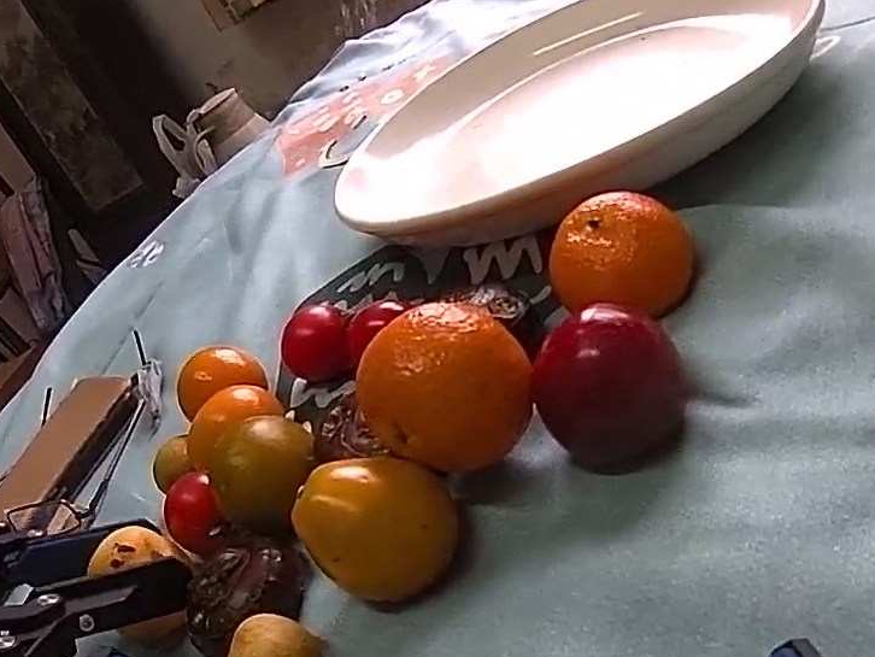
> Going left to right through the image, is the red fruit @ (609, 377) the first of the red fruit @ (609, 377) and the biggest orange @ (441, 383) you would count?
No
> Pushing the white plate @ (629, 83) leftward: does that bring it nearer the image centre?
Yes
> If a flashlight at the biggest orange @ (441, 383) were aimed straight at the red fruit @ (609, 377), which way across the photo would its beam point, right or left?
Right
